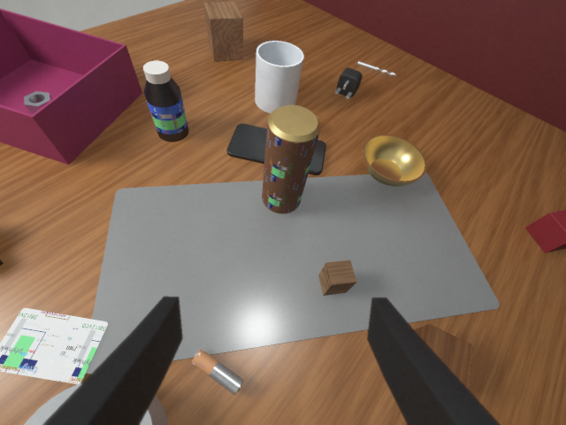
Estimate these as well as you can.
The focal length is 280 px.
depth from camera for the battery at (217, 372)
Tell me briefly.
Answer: The camera is 258mm from the battery at (217, 372).
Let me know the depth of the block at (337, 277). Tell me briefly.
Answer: Roughly 296mm from the viewpoint.
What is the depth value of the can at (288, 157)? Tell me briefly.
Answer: Around 283mm.
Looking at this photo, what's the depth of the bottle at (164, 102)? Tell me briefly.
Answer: That's 370mm.
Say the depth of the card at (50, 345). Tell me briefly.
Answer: Maybe 267mm.
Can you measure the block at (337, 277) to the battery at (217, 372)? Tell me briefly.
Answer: About 145mm.
